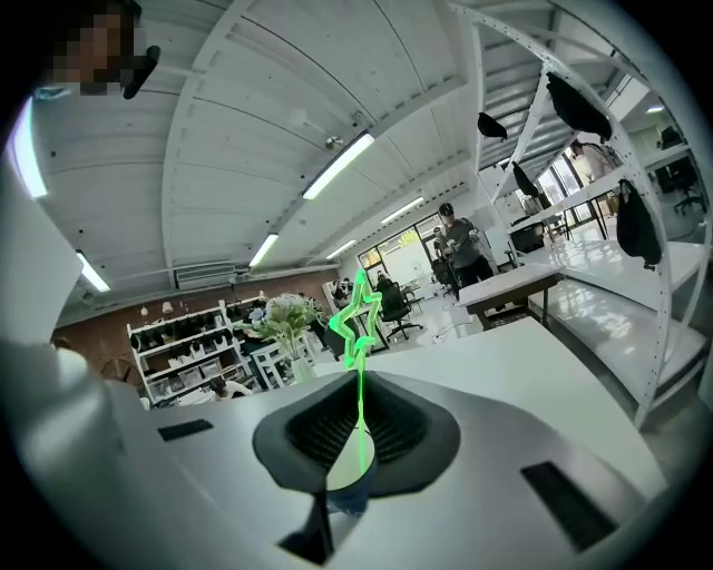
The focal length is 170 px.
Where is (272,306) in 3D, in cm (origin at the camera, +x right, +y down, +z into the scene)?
(-27.6, 6.8, 50.4)

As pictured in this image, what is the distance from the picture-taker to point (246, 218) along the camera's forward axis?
126.92 inches

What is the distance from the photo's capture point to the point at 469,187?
5.163m

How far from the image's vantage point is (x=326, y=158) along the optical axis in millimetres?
2681

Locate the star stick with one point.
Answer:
[357, 317]

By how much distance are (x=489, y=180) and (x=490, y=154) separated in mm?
4837

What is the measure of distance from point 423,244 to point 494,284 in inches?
179.76

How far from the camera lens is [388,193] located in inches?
195.07

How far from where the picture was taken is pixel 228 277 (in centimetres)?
473.5

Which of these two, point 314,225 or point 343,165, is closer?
point 343,165

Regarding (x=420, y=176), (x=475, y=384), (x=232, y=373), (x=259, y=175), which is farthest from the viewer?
(x=420, y=176)

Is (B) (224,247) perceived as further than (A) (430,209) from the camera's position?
No

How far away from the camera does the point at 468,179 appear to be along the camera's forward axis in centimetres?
508.9

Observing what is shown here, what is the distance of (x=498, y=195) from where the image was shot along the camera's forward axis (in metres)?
1.748

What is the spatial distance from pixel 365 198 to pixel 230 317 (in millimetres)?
5328

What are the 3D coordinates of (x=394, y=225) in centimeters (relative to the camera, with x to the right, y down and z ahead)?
(130.1, -216.0, 581.1)

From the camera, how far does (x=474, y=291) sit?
1543 mm

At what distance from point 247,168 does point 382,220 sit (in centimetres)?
444.9
